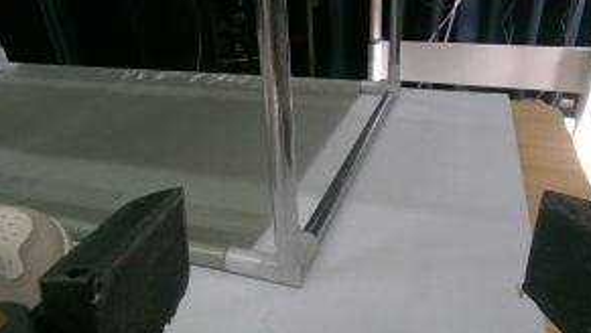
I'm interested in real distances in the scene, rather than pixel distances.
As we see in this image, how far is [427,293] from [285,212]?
0.069 metres

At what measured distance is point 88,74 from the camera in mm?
515

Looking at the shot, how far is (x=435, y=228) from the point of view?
0.222 metres

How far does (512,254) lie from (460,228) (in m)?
0.029

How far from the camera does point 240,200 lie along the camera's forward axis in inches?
9.99

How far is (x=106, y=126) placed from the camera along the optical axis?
1.211 feet

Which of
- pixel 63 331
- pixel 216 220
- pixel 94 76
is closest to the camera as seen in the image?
pixel 63 331

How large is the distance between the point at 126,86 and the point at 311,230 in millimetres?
338

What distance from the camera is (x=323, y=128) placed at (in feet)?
1.129

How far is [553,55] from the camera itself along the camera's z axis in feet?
4.330

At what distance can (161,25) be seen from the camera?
1.695 metres

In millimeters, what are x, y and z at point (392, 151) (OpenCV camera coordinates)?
(68, -10, 305)

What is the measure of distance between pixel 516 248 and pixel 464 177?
0.071 metres

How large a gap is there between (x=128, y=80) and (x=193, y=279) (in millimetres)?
351

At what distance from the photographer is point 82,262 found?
6.4 cm

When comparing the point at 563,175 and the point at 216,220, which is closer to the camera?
the point at 216,220

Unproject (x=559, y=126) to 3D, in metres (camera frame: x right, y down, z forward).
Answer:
(0.206, -0.031, 0.336)

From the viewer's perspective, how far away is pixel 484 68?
4.604 feet

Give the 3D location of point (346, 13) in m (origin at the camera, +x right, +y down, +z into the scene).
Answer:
(0.198, -0.587, 1.728)

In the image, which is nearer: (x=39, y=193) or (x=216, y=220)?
(x=216, y=220)

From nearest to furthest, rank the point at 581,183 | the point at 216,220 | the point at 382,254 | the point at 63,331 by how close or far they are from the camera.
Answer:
the point at 63,331 → the point at 382,254 → the point at 216,220 → the point at 581,183

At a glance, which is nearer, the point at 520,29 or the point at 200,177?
the point at 200,177

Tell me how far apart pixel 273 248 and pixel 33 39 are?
166.3 centimetres
